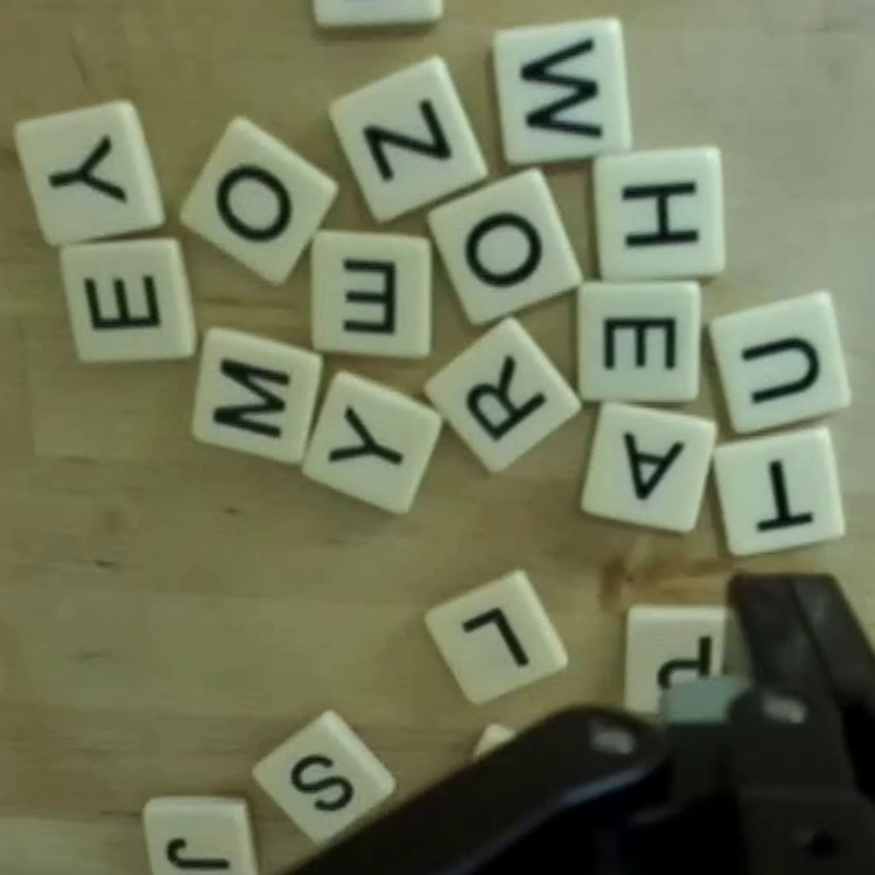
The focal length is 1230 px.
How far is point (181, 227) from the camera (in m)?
0.192
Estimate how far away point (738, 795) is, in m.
0.105
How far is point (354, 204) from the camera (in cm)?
18.9
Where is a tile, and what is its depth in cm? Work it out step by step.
Location: (505, 399)
Edge pixels: (456, 434), (548, 359)
Apparent size = √((548 − 456)² + (434 − 359)²) = 119 px
True size ≈ 1.9 cm
Distance = focal length × true size / apparent size = 1230 × 1.9 / 119 = 19.6 cm
